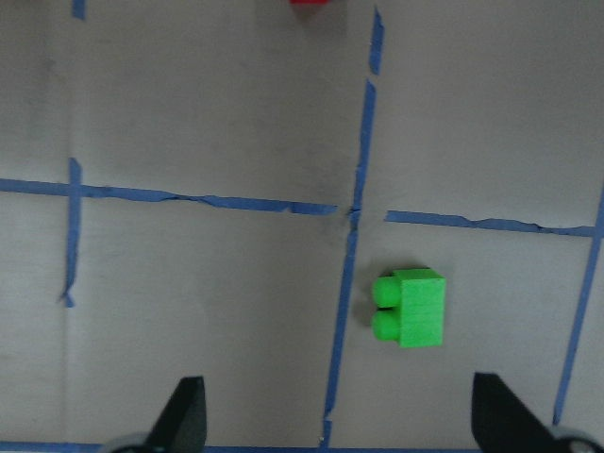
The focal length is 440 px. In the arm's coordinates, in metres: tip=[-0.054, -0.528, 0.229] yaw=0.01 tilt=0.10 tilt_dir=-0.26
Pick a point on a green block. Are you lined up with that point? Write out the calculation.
Green block: pixel (410, 297)
Where the gripper would land: (292, 260)
Gap right in the picture ≈ 0.099 m
Gap up in the picture ≈ -0.030 m
Picture right, in the arm's axes = (cos(yaw), sin(yaw)) = (cos(0.01), sin(0.01)) = (1.000, 0.010)
Picture up, in the arm's axes = (-sin(yaw), cos(yaw)) = (-0.010, 1.000)
Move = gap right × picture right + gap up × picture up = 0.099 × (1.000, 0.010) + (-0.030) × (-0.010, 1.000) = (0.099, -0.029) m
Goal = tip + move = (-0.054, -0.528) + (0.099, -0.029) = (0.045, -0.557) m
Length of the move = √(0.099² + (-0.029)²) = 0.103 m
Lined up (within 0.02 m)? 0.103 ≥ 0.02, so no
